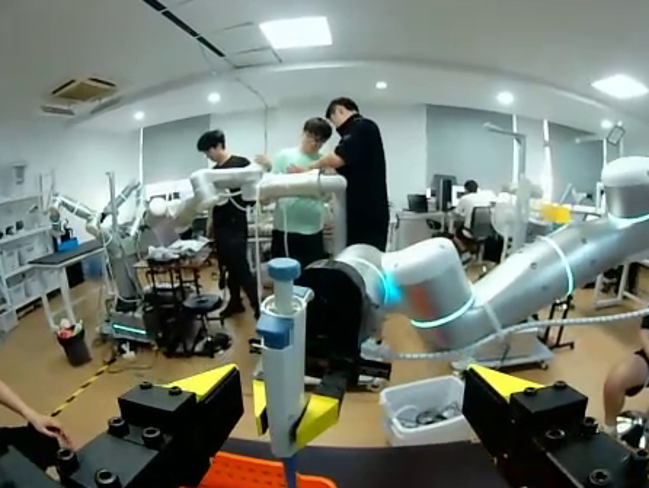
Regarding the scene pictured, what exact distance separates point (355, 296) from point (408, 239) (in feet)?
15.538

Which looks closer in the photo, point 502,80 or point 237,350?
point 237,350

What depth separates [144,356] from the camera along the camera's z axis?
6.594ft

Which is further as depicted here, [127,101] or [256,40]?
[127,101]

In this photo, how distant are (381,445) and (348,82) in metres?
3.976

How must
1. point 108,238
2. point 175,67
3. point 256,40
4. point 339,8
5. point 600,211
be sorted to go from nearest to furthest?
point 339,8 < point 108,238 < point 256,40 < point 175,67 < point 600,211

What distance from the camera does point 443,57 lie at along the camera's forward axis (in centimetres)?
281.9

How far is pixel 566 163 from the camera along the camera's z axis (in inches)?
171.21

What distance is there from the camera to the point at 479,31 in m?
2.042

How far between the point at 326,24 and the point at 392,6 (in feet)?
1.902

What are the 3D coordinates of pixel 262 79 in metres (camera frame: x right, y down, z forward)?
(-0.803, -2.053, 3.424)

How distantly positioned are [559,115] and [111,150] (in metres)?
7.959

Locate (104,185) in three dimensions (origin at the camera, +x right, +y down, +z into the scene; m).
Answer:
(-3.964, -1.069, 4.432)

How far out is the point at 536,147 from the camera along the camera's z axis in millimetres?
4532

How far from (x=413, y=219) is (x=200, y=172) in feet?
12.366

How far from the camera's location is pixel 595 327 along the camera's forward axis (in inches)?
79.58

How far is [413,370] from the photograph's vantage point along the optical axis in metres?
1.849

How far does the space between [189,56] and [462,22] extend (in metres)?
2.636

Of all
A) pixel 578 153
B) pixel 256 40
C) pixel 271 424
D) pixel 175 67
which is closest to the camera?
pixel 271 424

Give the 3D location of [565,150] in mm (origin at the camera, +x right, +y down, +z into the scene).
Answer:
(4465, -1831, 4315)

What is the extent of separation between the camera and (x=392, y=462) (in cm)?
42.0

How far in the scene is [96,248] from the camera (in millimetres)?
2451

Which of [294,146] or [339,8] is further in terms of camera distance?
[294,146]
